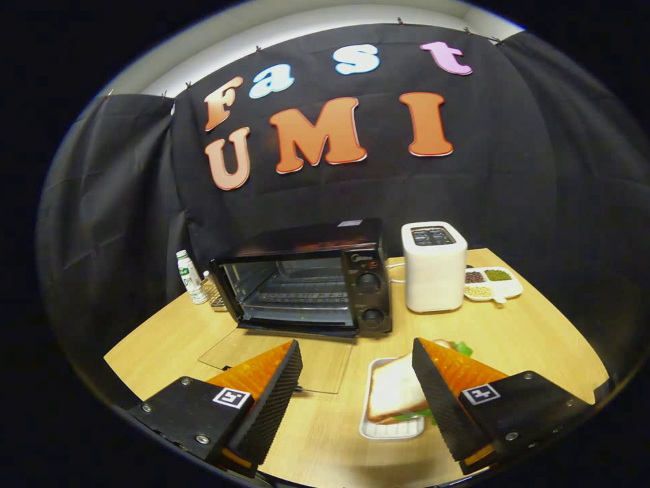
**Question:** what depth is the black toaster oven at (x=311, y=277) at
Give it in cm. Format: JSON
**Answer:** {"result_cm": 53.0}

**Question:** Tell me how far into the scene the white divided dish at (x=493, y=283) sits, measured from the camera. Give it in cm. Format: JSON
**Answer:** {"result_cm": 37.7}

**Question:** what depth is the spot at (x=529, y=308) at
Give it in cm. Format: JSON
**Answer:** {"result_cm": 27.7}

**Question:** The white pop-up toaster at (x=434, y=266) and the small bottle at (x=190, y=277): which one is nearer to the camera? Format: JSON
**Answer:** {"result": "white pop-up toaster"}

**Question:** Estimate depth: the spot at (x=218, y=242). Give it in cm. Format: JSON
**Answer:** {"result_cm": 99.3}

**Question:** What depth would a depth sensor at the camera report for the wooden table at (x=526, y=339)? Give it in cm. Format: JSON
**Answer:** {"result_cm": 21.6}

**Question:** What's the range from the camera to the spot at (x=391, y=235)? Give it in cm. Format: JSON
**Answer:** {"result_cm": 74.2}

